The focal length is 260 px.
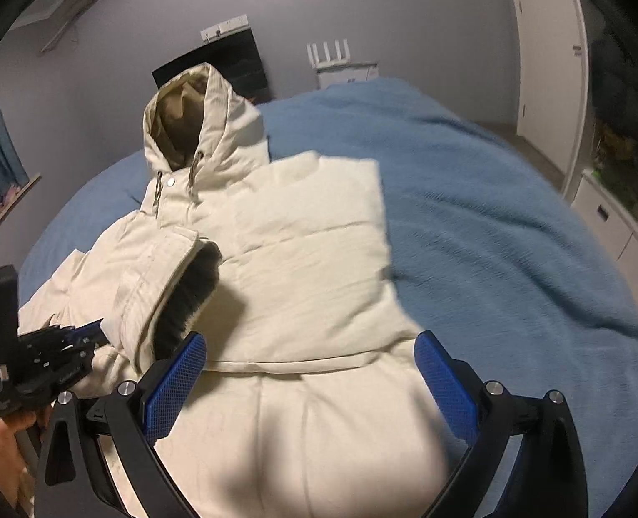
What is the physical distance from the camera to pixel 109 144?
1.445 m

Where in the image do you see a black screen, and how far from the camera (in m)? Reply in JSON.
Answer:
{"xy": [230, 63], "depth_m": 1.188}

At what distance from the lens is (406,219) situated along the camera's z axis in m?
0.269

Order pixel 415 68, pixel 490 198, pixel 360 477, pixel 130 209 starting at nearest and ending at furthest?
pixel 360 477 < pixel 490 198 < pixel 130 209 < pixel 415 68

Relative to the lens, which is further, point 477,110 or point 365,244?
point 477,110

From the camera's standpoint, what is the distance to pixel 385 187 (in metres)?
0.312

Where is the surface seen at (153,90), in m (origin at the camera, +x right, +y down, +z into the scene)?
(-1.162, -1.223, 1.244)

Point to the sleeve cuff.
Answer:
(164, 284)

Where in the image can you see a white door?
(551, 55)

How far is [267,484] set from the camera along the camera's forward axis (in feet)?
0.390

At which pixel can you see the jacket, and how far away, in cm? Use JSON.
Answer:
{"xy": [314, 263], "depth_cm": 21.7}

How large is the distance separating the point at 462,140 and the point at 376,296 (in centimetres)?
29.8

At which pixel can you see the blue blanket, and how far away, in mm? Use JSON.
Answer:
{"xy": [501, 221], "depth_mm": 228}

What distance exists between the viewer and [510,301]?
0.185 metres

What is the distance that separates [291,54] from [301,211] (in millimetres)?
1555

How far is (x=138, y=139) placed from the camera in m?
1.489

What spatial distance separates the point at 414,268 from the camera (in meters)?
0.231

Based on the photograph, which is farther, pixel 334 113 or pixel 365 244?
pixel 334 113

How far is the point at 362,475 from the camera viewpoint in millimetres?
113

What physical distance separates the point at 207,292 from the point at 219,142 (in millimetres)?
271

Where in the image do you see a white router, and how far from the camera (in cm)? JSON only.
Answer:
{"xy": [330, 63], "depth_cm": 124.0}

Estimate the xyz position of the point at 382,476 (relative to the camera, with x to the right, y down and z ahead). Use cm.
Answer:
(4.0, 13.1, 11.0)

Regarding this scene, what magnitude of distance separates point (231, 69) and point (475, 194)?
1.641 metres
